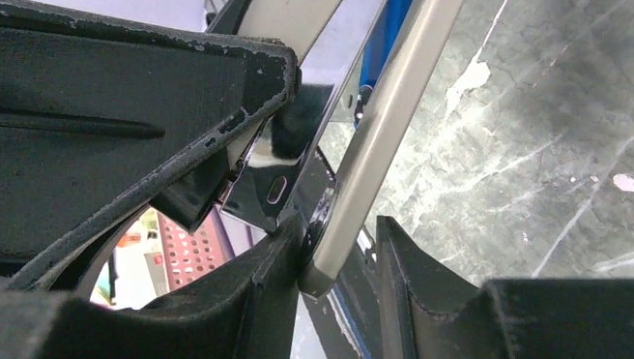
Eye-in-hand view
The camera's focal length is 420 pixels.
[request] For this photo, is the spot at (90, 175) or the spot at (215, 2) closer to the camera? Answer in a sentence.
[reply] Of the spot at (90, 175) and the spot at (215, 2), the camera is closer to the spot at (90, 175).
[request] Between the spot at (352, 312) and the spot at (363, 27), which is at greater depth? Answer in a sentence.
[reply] Given the spot at (352, 312) and the spot at (363, 27), the farther one from the lens is the spot at (352, 312).
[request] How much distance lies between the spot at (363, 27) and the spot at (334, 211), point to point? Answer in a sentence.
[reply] The spot at (363, 27) and the spot at (334, 211) sit about 5.2 cm from each other.
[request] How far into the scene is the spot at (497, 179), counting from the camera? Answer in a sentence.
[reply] From the lens, the spot at (497, 179) is about 17.9 cm away.
